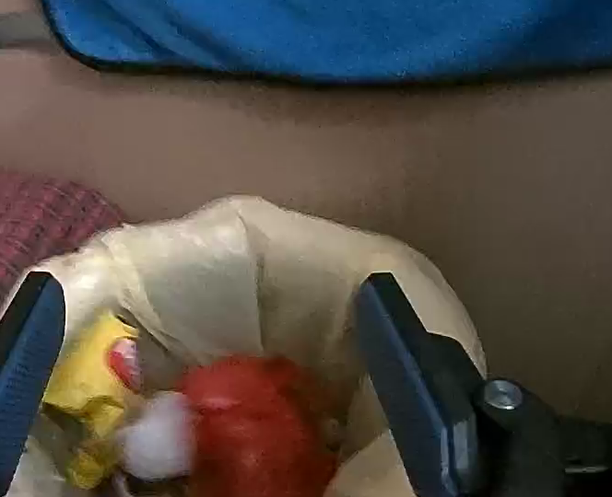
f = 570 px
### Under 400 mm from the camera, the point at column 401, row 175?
Yes

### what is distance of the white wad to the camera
I'd say 261 mm.

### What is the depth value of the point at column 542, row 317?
Looks like 355 mm.

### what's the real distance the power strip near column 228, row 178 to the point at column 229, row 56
There isn't a power strip in this view.

